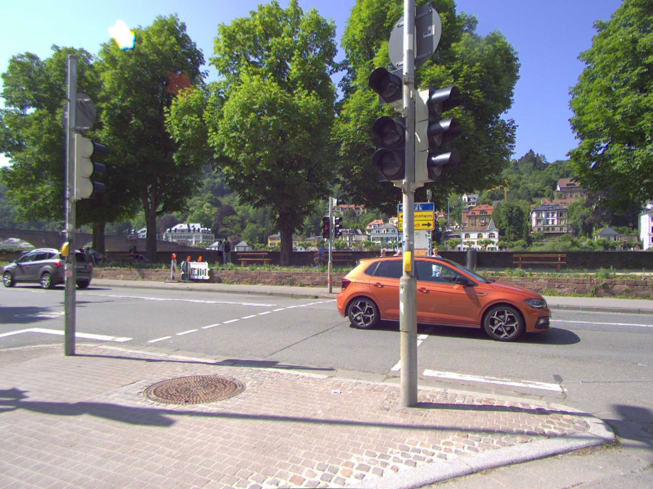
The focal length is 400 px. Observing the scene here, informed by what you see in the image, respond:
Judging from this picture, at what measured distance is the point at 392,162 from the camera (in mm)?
3693

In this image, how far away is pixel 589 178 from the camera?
2352 cm

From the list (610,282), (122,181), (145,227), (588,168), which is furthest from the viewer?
(122,181)

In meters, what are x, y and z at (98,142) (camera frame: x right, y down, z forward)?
(-14.52, -6.24, 25.45)

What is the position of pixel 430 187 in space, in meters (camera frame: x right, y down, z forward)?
(6.45, -3.42, 25.15)

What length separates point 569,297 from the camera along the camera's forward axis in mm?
13168

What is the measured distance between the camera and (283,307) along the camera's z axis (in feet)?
34.8

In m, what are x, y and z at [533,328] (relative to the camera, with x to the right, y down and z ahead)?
(3.99, 1.56, 7.81)

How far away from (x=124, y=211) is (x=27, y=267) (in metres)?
19.9

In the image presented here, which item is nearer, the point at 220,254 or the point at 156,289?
the point at 156,289

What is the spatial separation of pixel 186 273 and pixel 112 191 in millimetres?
15030

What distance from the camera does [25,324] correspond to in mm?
8155

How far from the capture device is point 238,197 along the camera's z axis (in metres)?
27.4

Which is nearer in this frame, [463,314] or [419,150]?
[419,150]

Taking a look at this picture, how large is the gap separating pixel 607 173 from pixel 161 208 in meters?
28.8

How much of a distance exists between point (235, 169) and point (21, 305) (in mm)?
12289

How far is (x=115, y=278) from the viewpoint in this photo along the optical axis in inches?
863

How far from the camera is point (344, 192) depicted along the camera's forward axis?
22678 mm

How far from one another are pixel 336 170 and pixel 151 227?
55.0ft

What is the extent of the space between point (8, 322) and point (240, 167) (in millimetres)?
13850

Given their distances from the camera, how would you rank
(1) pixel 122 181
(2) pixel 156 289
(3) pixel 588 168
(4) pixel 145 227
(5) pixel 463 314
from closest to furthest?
(5) pixel 463 314 < (2) pixel 156 289 < (3) pixel 588 168 < (4) pixel 145 227 < (1) pixel 122 181

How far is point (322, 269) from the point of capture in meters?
8.46

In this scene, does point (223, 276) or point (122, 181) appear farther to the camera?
point (122, 181)
